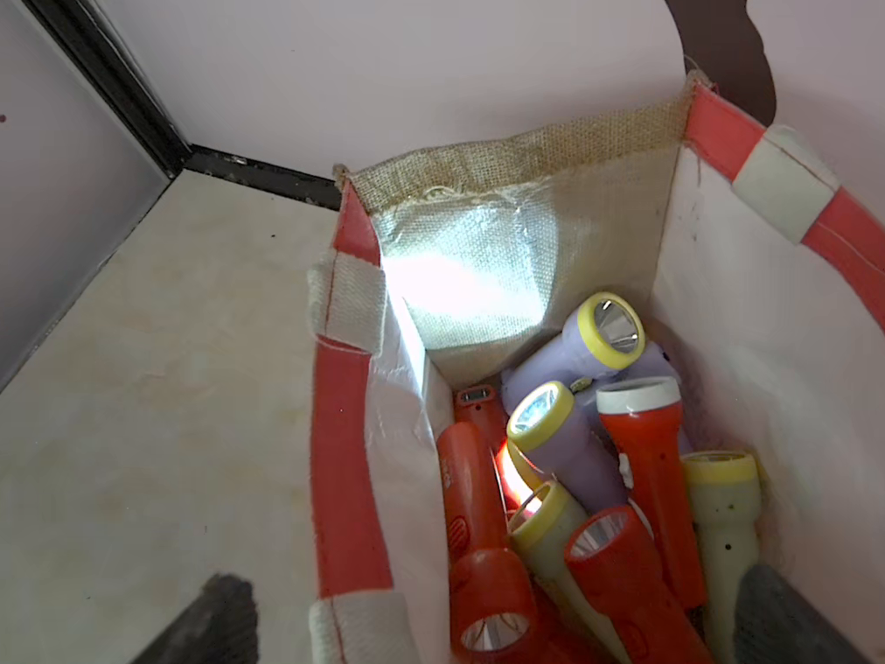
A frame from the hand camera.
Tell me the distance from the viewpoint to the boxy tan jute tote bag seen at 349,495.
Answer:
The boxy tan jute tote bag seen at 349,495 sits about 8.4 inches away.
Should the hand be moved left or right to match up with the boxy tan jute tote bag seen at 349,495?
Answer:
Confirmed: left.
